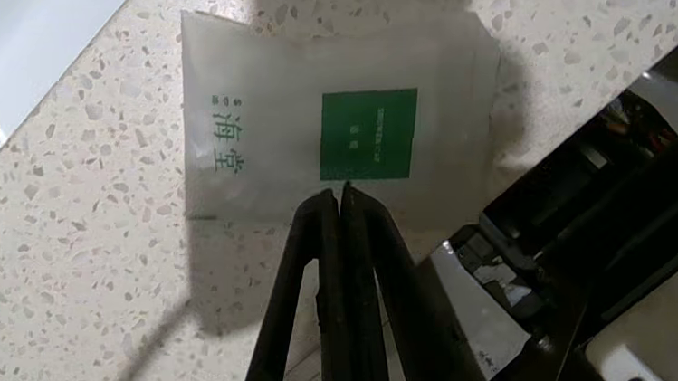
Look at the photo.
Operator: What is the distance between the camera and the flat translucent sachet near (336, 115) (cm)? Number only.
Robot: 17.5
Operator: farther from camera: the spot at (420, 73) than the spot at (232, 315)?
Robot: Nope.
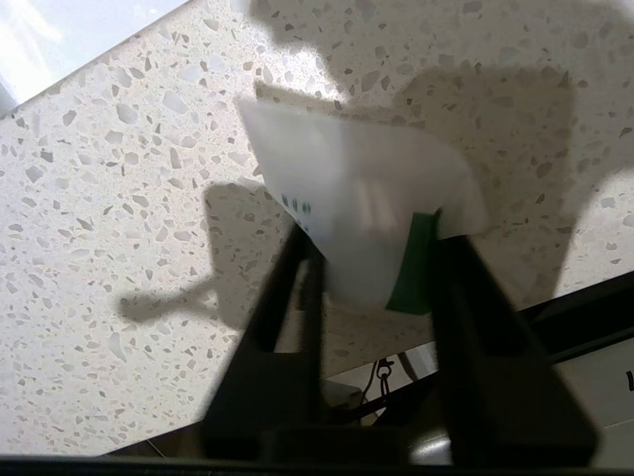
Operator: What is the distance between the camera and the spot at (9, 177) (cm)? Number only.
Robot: 13.6
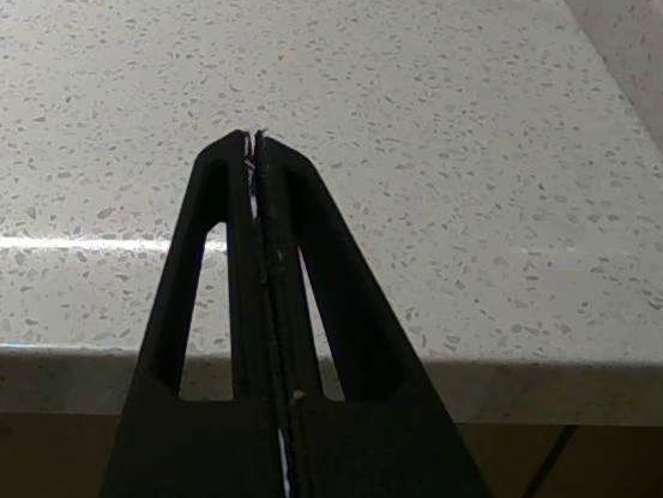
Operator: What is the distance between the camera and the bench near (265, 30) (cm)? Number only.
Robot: 36.5
